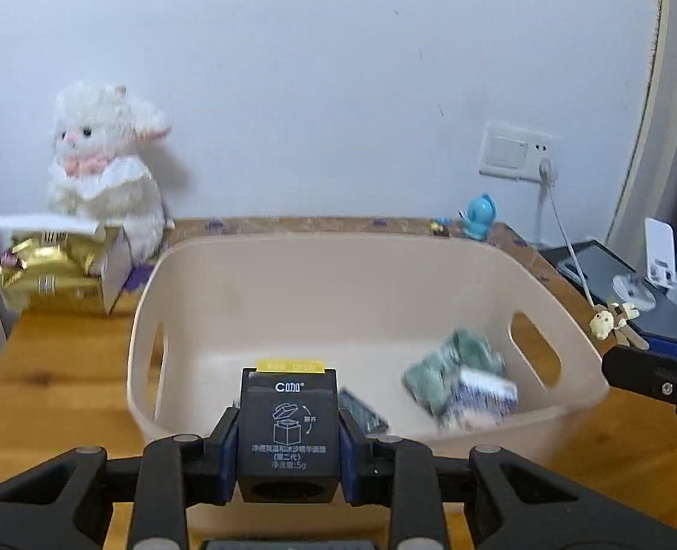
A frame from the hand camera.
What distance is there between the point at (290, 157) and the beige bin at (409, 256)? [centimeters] 32.8
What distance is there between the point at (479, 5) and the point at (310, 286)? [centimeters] 53.5
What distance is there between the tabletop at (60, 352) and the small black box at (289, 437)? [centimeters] 35.9
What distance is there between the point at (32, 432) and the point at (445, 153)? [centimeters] 68.3
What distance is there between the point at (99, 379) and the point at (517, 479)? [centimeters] 37.4
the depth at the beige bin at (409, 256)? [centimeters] 39.7
